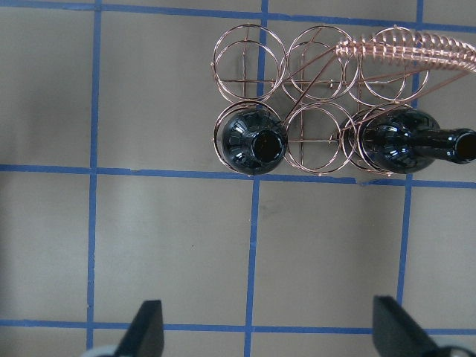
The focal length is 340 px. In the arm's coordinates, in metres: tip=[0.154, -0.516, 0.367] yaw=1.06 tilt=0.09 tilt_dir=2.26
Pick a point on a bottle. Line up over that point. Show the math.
Bottle: pixel (253, 137)
Spot straight below the gripper: (240, 214)
Offset right in the picture ~ 0.003 m
Offset up in the picture ~ 0.090 m
Picture right, in the arm's axes = (cos(yaw), sin(yaw)) = (cos(1.06), sin(1.06)) = (0.489, 0.872)
Picture up, in the arm's axes = (-sin(yaw), cos(yaw)) = (-0.872, 0.489)
Move = offset right * picture right + offset up * picture up = 0.003 * (0.489, 0.872) + 0.090 * (-0.872, 0.489) = (-0.077, 0.047) m
Goal = tip + move = (0.154, -0.516) + (-0.077, 0.047) = (0.077, -0.469) m
Distance to move = sqrt((-0.077)**2 + 0.047**2) = 0.090 m
Lined up before moving (within 0.02 m)? 0.090 >= 0.02, so no
